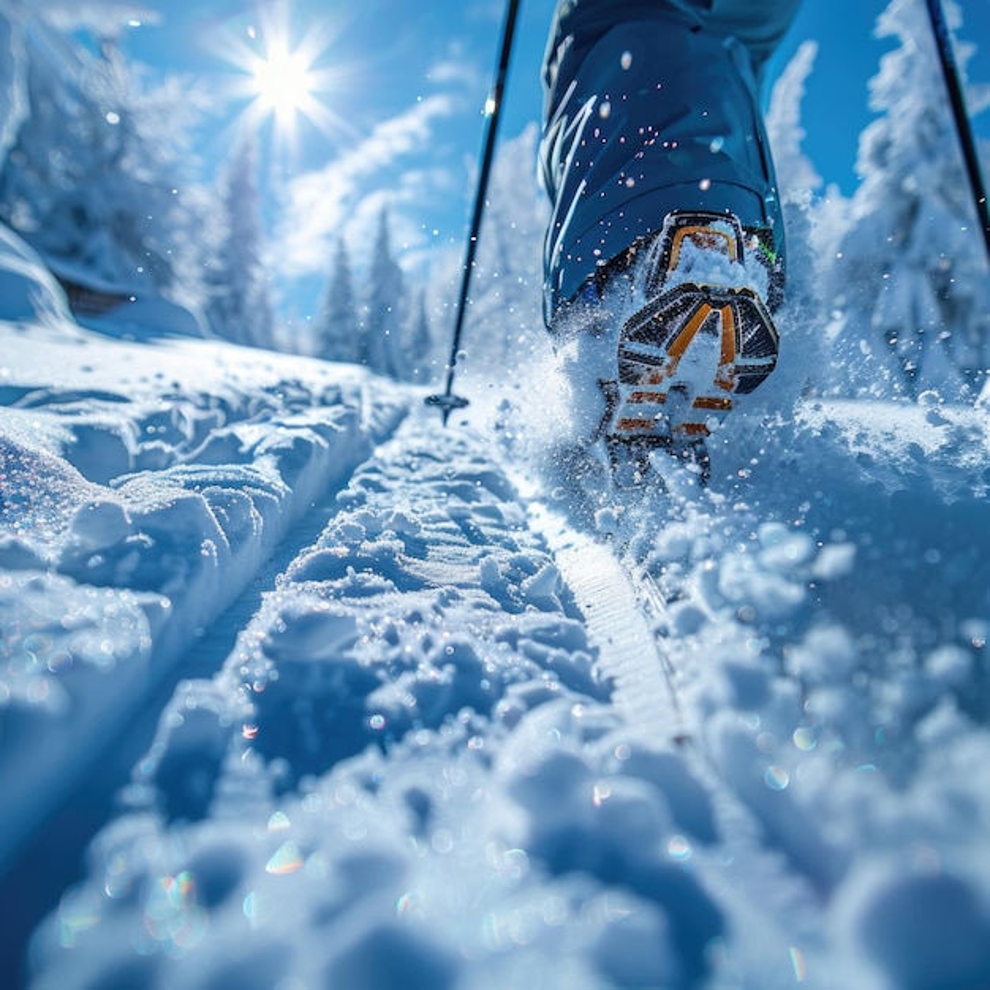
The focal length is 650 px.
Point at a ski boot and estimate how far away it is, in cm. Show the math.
Location: (690, 339)
Edges: (636, 481), (734, 219)
Apparent size = √((734 − 636)² + (481 − 219)²) = 280 px
True size ≈ 27.0 cm
Depth = focal length × true size ÷ apparent size = 650 × 27.0 ÷ 280 = 62.7 cm
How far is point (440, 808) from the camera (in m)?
0.424
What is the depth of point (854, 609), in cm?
46.0
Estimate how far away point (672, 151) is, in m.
0.638
